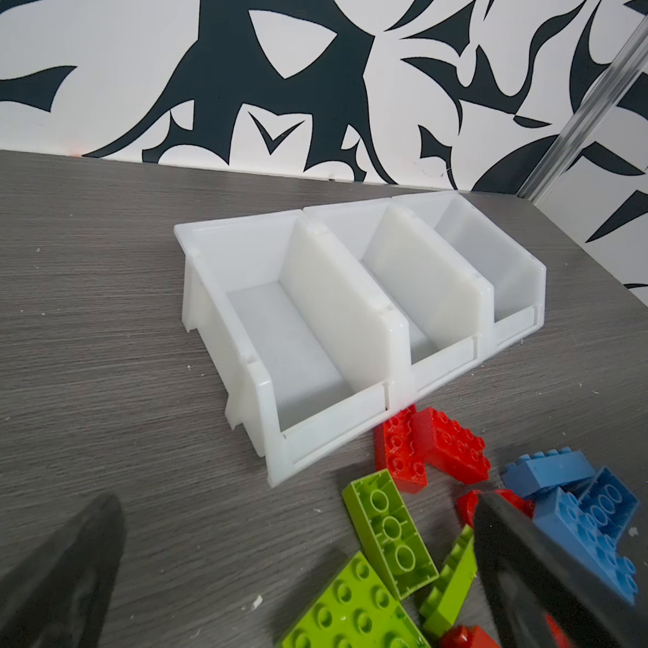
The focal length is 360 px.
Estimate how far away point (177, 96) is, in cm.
46.4
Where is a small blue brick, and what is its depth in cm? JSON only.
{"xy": [606, 498], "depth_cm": 28.5}
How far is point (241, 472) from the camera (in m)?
0.252
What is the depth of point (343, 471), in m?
0.273
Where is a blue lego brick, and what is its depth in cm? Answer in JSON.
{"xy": [570, 527], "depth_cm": 25.9}
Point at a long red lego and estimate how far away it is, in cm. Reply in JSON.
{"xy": [448, 444], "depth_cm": 27.6}
